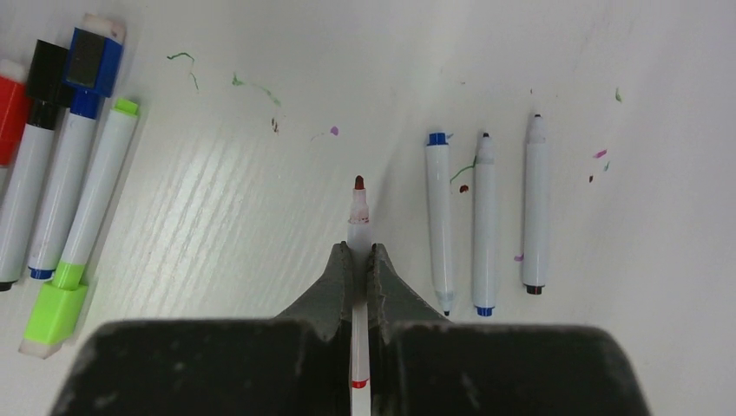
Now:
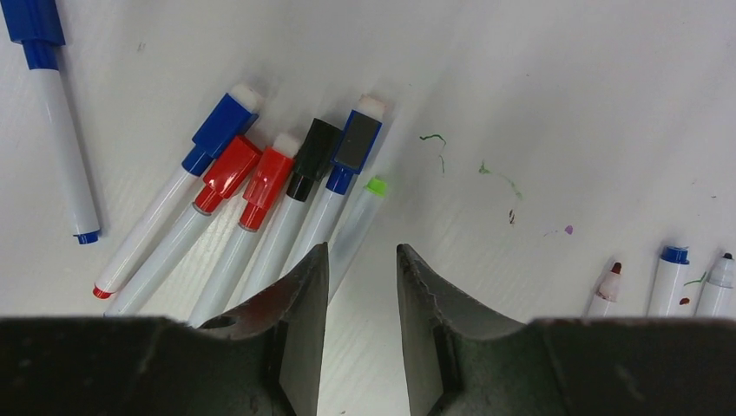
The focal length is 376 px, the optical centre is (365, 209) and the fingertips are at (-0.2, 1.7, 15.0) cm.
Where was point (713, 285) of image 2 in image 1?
[481, 165]
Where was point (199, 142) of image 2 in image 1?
out of view
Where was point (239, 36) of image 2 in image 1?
out of view
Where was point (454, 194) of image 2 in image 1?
[212, 109]
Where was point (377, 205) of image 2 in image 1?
[131, 126]
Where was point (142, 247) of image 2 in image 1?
out of view
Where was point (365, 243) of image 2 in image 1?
[131, 168]
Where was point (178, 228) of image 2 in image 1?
out of view
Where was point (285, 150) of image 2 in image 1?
[12, 74]
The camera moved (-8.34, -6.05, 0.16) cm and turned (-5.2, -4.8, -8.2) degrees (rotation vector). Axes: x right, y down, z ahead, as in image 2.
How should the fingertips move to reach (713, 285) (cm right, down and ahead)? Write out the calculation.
Match in image 1: (481, 165)
Lens distortion: small
Corrected for the turn = (481, 165) rotated by (5.2, 4.8, 8.2) degrees = (526, 148)
Shift in x = 526 - 713 = -187 px
Pixels from centre = 526 - 365 = 161 px
Depth = (focal length × move right - pixels from centre × move ahead) / shift = (376 × (-8.34) - 161 × 0.16) / (-187) = (-3135.84 - 25.76) / (-187) = -3161.6 / (-187) = 16.9 cm
Right of the camera ≈ 15.8 cm
Down from the camera ≈ 3.5 cm
From the fingertips = (right, down, depth) - fingertips = (15.8, 3.5, 16.9) - (-0.2, 1.7, 15.0) = (16.0, 1.8, 1.9) cm
Would the fingertips close on that exact spot? no
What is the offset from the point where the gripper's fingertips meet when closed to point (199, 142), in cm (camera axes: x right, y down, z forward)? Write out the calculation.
Match in image 1: out of view, so can't triangulate
Depth ≈ 14.7 cm
Right of the camera = (x - centre x) × depth / focal length = (199 - 365) × 14.7 / 376 = -6.5 cm
Down from the camera = (y - centre y) × depth / focal length = (142 - 209) × 14.7 / 376 = -2.6 cm
From the fingertips = (right, down, depth) - fingertips = (-6.5, -2.6, 14.7) - (-0.2, 1.7, 15.0) = (-6.3, -4.3, -0.3) cm
Would the fingertips close on that exact spot? no
